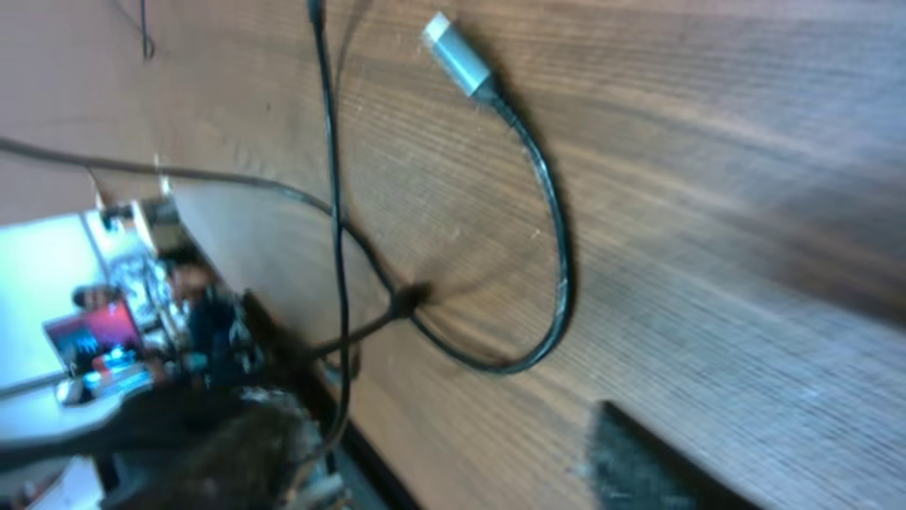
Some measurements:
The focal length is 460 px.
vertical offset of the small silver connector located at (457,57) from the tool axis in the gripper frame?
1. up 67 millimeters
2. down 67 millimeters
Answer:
1
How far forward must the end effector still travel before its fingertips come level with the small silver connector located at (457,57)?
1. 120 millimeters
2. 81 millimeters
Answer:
2
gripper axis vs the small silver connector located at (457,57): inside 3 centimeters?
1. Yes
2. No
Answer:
2
